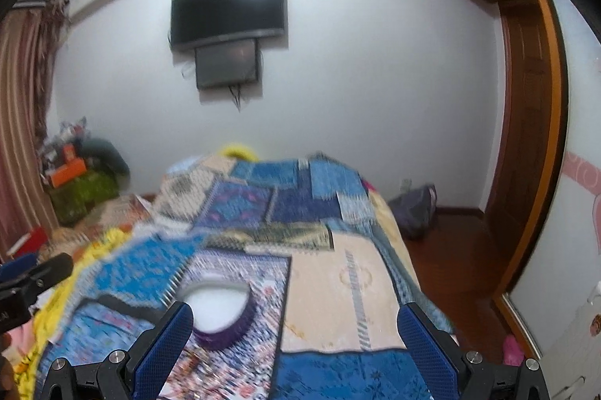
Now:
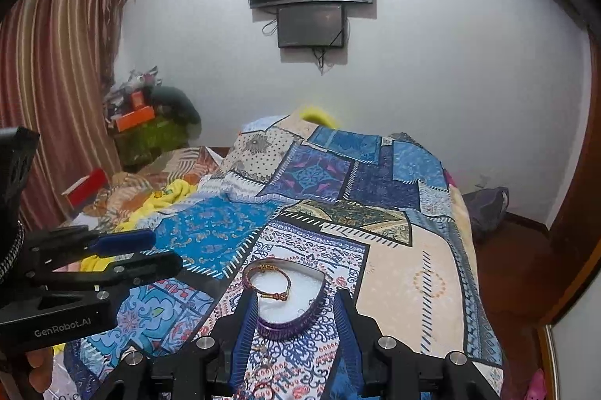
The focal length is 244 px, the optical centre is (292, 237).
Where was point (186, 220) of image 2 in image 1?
[124, 263]
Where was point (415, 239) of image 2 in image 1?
[336, 243]
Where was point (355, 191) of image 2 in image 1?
[277, 213]
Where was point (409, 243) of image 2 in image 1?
[331, 247]
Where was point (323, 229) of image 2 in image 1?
[246, 249]
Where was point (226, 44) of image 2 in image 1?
[148, 90]
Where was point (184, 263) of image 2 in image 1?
[126, 299]
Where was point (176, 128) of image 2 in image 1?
[107, 180]
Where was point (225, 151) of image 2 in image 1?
[153, 196]
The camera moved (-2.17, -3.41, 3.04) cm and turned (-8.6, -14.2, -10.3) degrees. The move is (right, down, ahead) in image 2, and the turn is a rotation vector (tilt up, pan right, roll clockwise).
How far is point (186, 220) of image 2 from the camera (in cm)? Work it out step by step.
In image 1: (124, 263)
Lens distortion: too large to triangulate
Estimated depth ≈ 42.6 cm
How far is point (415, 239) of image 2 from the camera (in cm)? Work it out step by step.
In image 1: (336, 243)
Lens distortion: too large to triangulate
Estimated depth ≈ 39.6 cm
